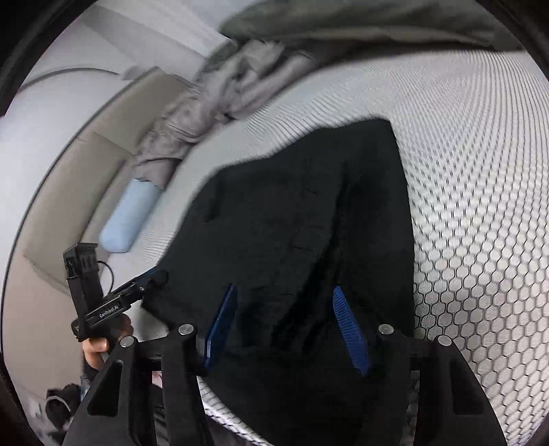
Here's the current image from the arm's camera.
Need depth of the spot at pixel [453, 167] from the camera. 0.13 metres
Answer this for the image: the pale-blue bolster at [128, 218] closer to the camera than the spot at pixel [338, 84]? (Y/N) N
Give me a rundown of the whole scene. A fisheye view looks down on a black piece of cloth lying on a pale, textured bed-like surface. Black gripper fingers with blue tips reach in from the bottom, and a hand holds another black device at the left. Crumpled grey fabric lies toward the back, with a light-blue rounded item near the left edge of the surface.
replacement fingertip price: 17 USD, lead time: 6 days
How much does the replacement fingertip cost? The replacement fingertip costs 17 USD.
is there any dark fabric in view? Yes, a black cloth.
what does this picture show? A wide-angle view of a black gripper with blue tips over a dark cloth on a light patterned surface.
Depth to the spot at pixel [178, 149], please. 0.84 metres
